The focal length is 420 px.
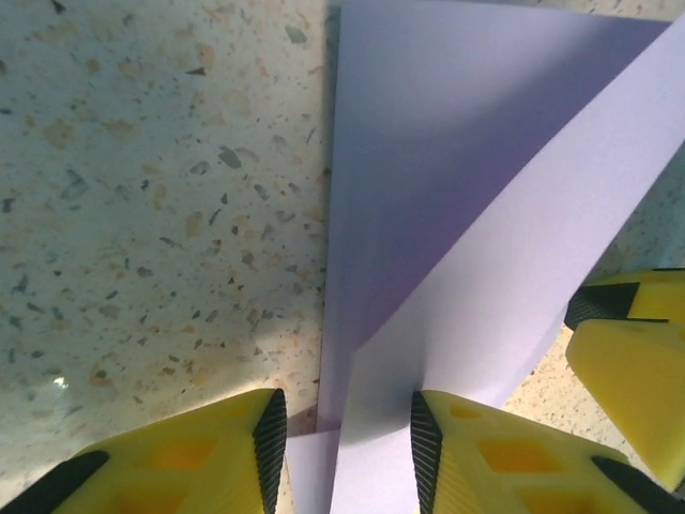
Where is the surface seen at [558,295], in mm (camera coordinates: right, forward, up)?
(77, 148, -14)

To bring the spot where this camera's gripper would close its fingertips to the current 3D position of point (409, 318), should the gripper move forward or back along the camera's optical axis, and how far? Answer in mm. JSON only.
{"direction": "forward", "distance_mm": 22}

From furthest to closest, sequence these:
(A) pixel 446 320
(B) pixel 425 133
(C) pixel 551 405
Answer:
(C) pixel 551 405, (A) pixel 446 320, (B) pixel 425 133

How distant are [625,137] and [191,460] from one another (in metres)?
0.15

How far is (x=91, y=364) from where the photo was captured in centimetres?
8.3

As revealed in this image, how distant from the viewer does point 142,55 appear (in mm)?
69

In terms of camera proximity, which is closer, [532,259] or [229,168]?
[229,168]

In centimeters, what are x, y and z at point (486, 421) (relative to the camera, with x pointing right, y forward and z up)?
(2.5, 7.3, -2.9)

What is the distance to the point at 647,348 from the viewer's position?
4.13 inches

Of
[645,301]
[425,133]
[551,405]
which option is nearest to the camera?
[425,133]

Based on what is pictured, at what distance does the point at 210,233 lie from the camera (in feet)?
0.28

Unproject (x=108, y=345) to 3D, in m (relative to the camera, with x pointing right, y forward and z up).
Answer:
(-0.047, 0.083, -0.018)

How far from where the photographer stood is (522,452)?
68 mm

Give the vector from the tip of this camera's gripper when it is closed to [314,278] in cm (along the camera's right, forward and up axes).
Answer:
(-0.8, 0.7, 2.9)

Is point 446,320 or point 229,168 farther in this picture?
point 446,320

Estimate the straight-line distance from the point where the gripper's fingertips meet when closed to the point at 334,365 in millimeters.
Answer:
19

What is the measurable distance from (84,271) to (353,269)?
0.06m

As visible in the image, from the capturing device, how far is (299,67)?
8.1 cm

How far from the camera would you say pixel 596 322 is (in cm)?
12.0

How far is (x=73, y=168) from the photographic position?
70mm

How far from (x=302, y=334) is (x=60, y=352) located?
0.05 metres

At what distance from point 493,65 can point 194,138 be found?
0.07 meters

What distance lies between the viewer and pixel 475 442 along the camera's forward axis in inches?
2.65

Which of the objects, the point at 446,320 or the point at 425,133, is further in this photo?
the point at 446,320

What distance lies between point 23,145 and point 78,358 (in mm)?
41

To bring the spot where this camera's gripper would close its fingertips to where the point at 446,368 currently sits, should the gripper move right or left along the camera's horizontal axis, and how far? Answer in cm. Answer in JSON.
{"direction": "right", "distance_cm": 3.1}

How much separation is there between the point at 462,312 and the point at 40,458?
10.9cm
